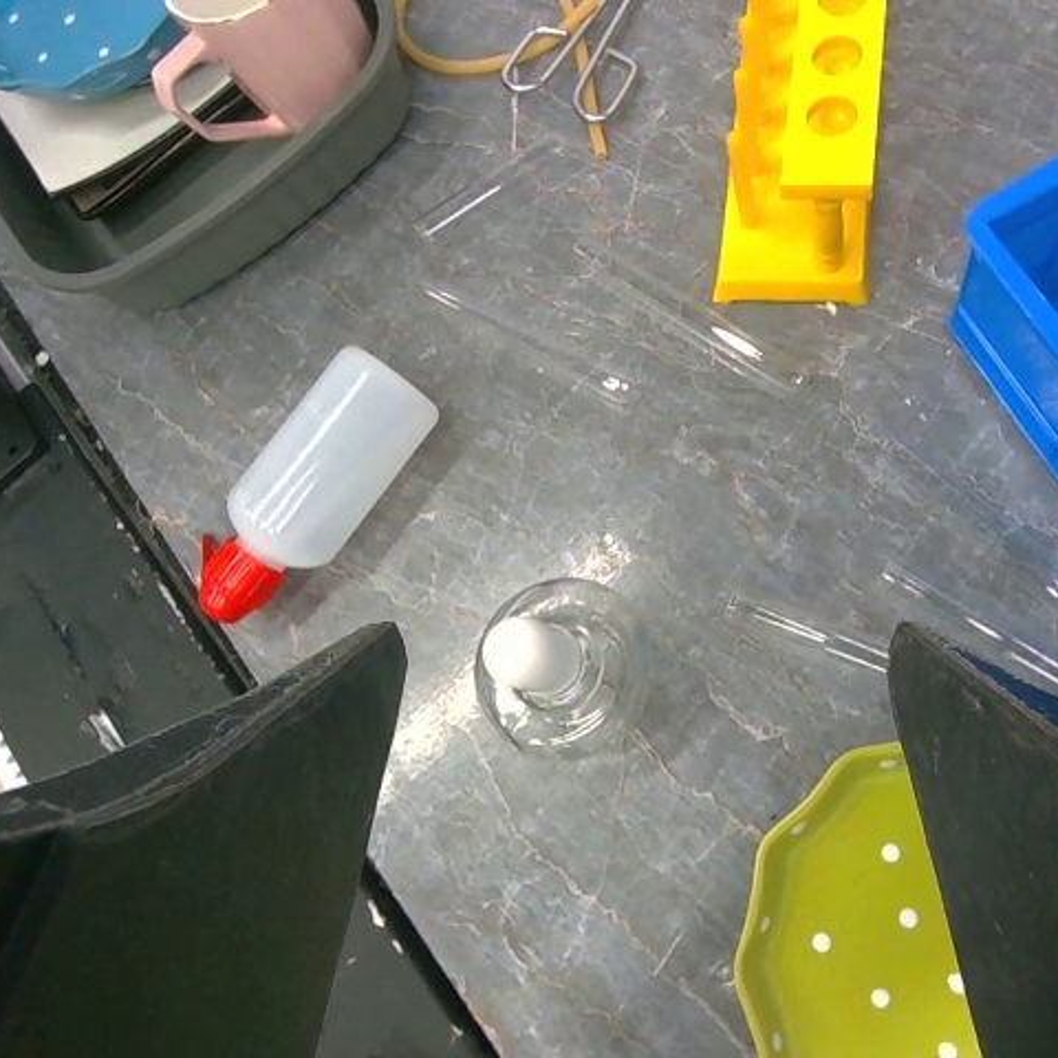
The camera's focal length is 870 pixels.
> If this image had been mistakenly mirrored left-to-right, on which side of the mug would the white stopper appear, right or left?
Left.
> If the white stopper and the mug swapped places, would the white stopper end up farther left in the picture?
Yes.
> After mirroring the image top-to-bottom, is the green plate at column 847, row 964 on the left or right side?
Right.
